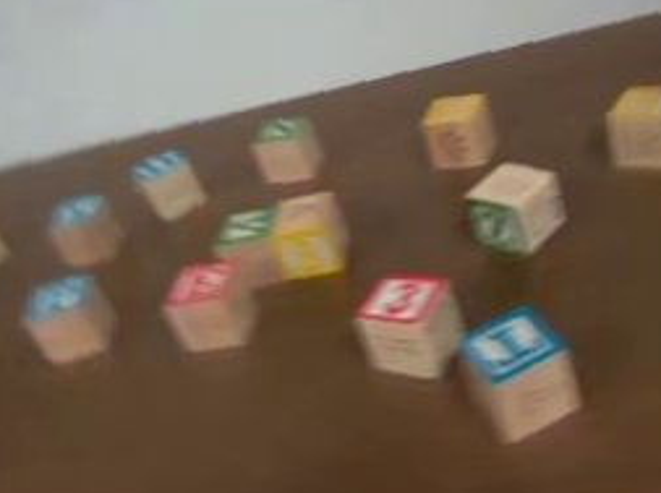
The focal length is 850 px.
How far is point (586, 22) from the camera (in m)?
0.605
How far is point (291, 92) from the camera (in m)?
0.656
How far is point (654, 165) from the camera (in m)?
0.434
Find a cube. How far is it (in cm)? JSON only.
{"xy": [518, 371], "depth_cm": 29.9}
